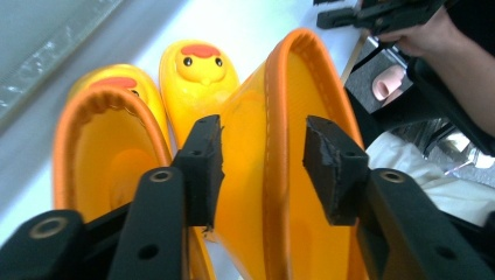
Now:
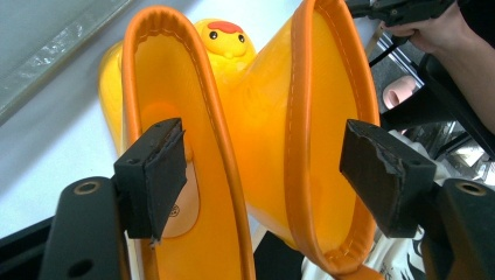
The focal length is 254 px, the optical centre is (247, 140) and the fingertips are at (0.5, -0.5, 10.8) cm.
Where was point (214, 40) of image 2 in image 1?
[189, 67]
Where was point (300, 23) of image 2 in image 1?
[274, 67]
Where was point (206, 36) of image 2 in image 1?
[180, 63]
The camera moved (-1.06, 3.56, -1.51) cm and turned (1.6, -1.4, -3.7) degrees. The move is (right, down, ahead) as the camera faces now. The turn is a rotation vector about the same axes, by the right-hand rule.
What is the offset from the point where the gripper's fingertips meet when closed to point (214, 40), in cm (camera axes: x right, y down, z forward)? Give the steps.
In image 1: (189, 67)
Lens distortion: small
Without the rotation = (189, 67) rotated by (-1.6, 1.4, 3.7) degrees = (200, 72)
Disparity in y = 72 - 40 = 32 px
Pixels from centre = 72 - 140 = -68 px
Depth = (focal length * move down - pixels from centre * move ahead) / disparity = (254 * 3.56 - (-68) * (-1.51)) / 32 = (904.24 - 102.68) / 32 = 801.56 / 32 = 25.0 cm
Right of the camera = (x - centre x) * depth / focal length = (214 - 247) * 25.0 / 254 = -3.2 cm
Down from the camera = (y - centre y) * depth / focal length = (40 - 140) * 25.0 / 254 = -9.8 cm
From the fingertips = (right, down, depth) - fingertips = (-3.2, -9.8, 25.0) - (0.5, -0.5, 10.8) = (-3.7, -9.3, 14.2) cm
Between the fingers? no
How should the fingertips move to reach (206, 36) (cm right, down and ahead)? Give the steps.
In image 1: (180, 63)
Lens distortion: small
Without the rotation = (180, 63) rotated by (-1.6, 1.4, 3.7) degrees = (192, 67)
Disparity in y = 67 - 36 = 31 px
Pixels from centre = 67 - 140 = -73 px
Depth = (focal length * move down - pixels from centre * move ahead) / disparity = (254 * 3.56 - (-73) * (-1.51)) / 31 = (904.24 - 110.23) / 31 = 794.01 / 31 = 25.6 cm
Right of the camera = (x - centre x) * depth / focal length = (206 - 247) * 25.6 / 254 = -4.1 cm
Down from the camera = (y - centre y) * depth / focal length = (36 - 140) * 25.6 / 254 = -10.5 cm
From the fingertips = (right, down, depth) - fingertips = (-4.1, -10.5, 25.6) - (0.5, -0.5, 10.8) = (-4.6, -10.0, 14.8) cm
Between the fingers? no
